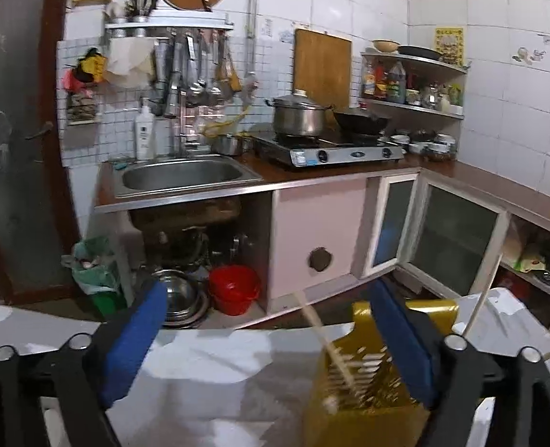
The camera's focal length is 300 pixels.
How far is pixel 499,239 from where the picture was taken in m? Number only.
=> 1.11
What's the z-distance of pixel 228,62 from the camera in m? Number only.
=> 1.26
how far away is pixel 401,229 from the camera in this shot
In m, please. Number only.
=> 1.60
